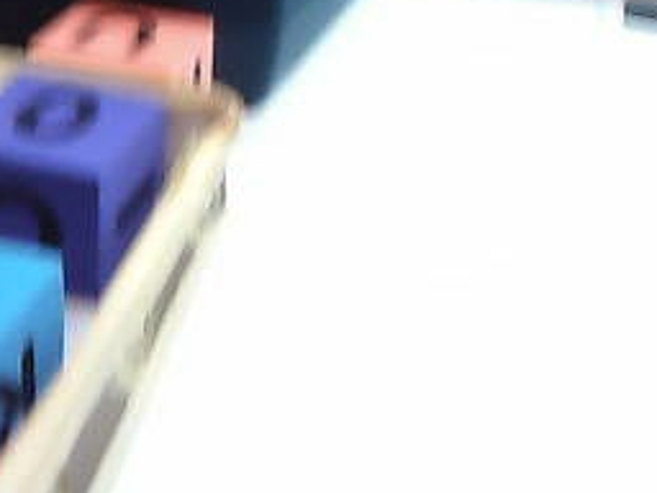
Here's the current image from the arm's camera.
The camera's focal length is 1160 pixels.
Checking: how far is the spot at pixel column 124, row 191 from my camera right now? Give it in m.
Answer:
Roughly 0.366 m from the viewpoint.
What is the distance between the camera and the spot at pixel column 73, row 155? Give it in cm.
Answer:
The camera is 35.1 cm from the spot at pixel column 73, row 155.
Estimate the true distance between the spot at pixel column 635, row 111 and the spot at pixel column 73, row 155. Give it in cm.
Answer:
Just about 28.8 cm.
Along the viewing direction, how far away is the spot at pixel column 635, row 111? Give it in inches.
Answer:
21.1 in, roughly.
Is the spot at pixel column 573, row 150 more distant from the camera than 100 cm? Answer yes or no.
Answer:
No
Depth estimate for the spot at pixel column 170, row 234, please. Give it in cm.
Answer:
Maybe 33.4 cm.
